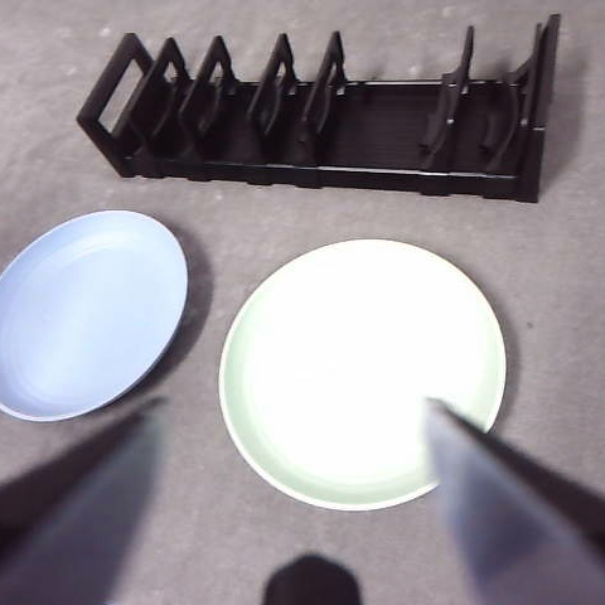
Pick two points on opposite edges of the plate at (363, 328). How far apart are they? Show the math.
Real size ≈ 19.8 cm
Edge pixels: (262, 475), (457, 268)
Apparent size = √((457 − 262)² + (475 − 268)²) = 284 px
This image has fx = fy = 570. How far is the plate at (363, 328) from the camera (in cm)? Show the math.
Depth = focal length × real size / apparent size = 570 × 19.8 / 284 = 39.7 cm
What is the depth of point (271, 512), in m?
0.385
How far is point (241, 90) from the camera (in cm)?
57.4
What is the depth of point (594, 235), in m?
0.419
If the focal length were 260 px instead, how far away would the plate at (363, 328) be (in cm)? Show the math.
Depth = focal length × real size / apparent size = 260 × 19.8 / 284 = 18.1 cm
